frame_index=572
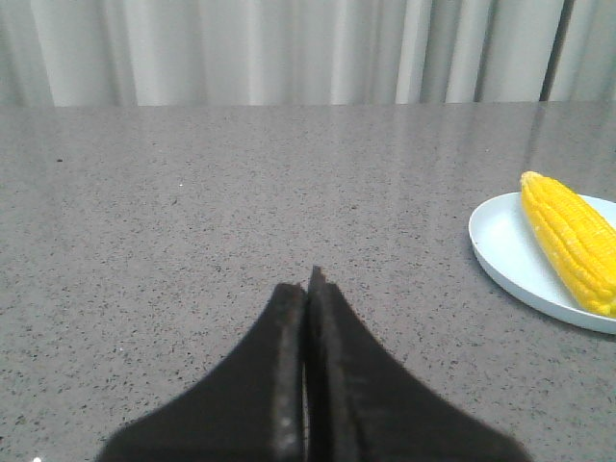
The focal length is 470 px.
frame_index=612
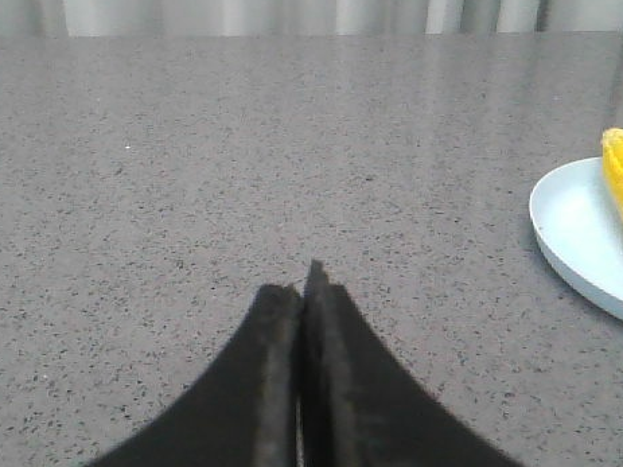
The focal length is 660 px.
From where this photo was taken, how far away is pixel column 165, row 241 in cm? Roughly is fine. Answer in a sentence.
Pixel column 165, row 241 is at a depth of 40 centimetres.
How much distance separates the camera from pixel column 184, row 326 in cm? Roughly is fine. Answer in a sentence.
Pixel column 184, row 326 is at a depth of 34 centimetres.
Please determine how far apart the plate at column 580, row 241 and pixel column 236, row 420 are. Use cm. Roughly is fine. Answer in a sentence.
The 3D distance between the plate at column 580, row 241 and pixel column 236, row 420 comes to 37 centimetres.
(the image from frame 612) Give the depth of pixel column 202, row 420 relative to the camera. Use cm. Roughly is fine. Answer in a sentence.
The camera is separated from pixel column 202, row 420 by 8 centimetres.
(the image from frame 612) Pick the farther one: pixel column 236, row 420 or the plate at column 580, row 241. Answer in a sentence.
From the camera's viewpoint, the farther of pixel column 236, row 420 and the plate at column 580, row 241 is the plate at column 580, row 241.
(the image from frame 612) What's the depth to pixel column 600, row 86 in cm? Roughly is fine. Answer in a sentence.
Along the camera's viewing axis, pixel column 600, row 86 is 63 centimetres out.
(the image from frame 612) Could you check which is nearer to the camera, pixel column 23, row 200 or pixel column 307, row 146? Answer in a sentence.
Of pixel column 307, row 146 and pixel column 23, row 200, the one nearer the lens is pixel column 23, row 200.
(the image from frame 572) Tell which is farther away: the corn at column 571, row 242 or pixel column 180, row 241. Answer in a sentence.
Of the two, the corn at column 571, row 242 and pixel column 180, row 241, the farther is pixel column 180, row 241.
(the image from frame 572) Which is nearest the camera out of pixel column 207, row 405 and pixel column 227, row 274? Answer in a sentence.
In the comparison between pixel column 207, row 405 and pixel column 227, row 274, the closer to the camera is pixel column 207, row 405.
